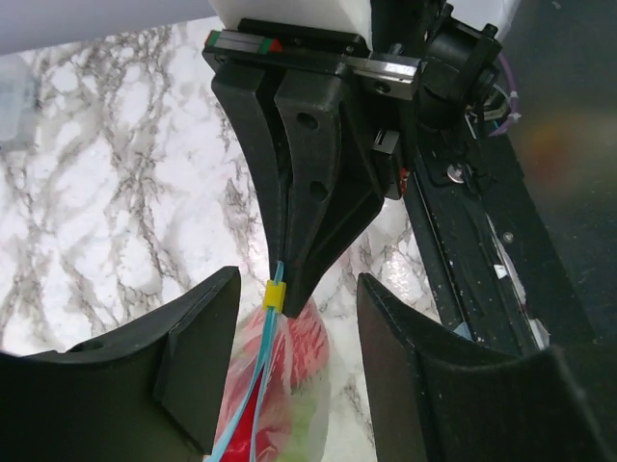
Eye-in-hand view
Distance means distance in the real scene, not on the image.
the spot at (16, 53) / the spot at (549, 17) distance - 81 cm
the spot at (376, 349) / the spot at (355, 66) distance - 9 cm
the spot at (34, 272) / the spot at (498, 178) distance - 58 cm
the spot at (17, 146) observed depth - 52 cm
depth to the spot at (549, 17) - 55 cm
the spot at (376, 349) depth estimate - 8 cm
